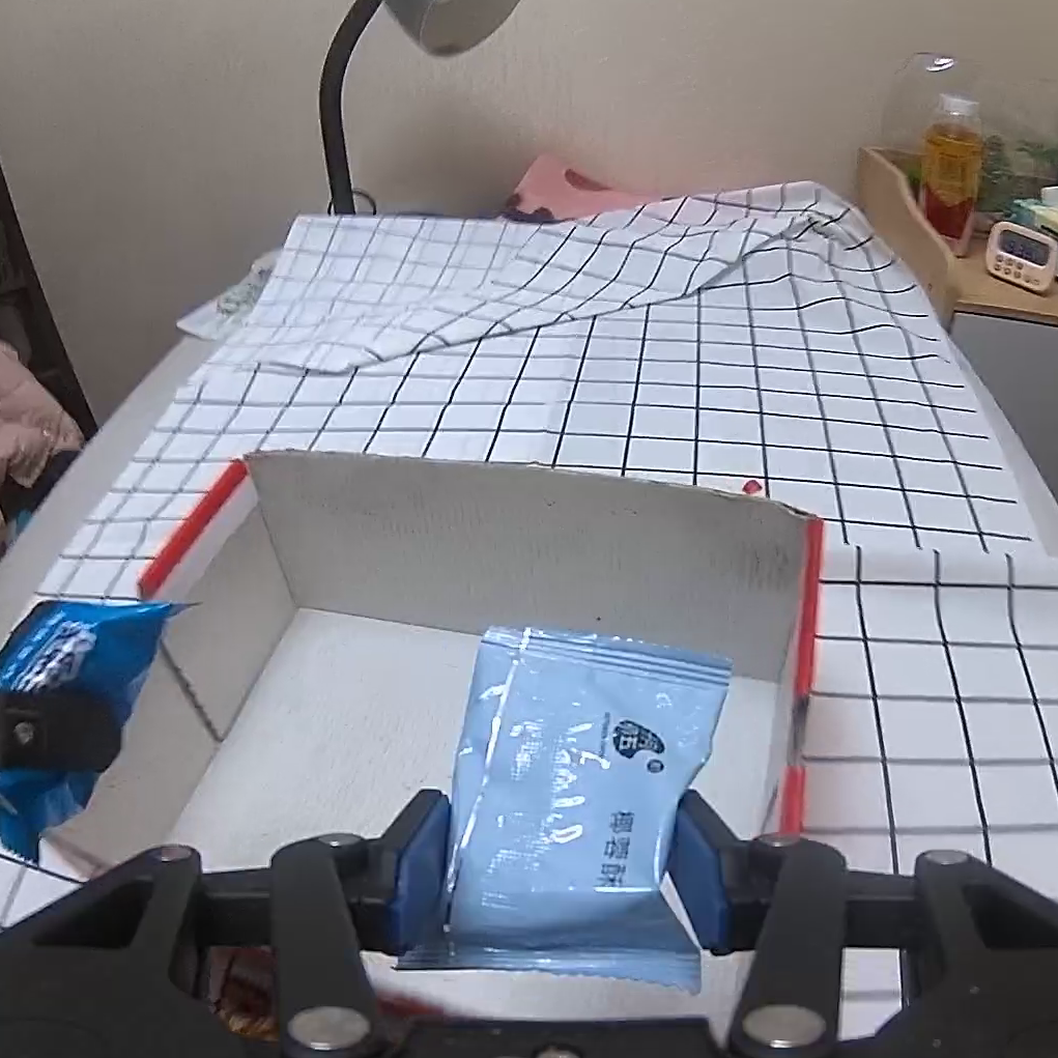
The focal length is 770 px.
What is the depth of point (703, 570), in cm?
34.2
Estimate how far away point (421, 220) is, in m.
0.779
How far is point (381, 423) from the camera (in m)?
0.570
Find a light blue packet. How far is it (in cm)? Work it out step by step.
Location: (584, 736)
Opposite edges: (549, 971), (583, 634)
Size in the image = √((583 - 549)² + (971 - 634)²) = 339 px
Physical size ≈ 6.1 cm
Depth = focal length · physical size / size in the image = 770 · 6.1 / 339 = 13.9 cm
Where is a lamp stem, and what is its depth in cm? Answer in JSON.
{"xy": [366, 1], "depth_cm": 57.8}
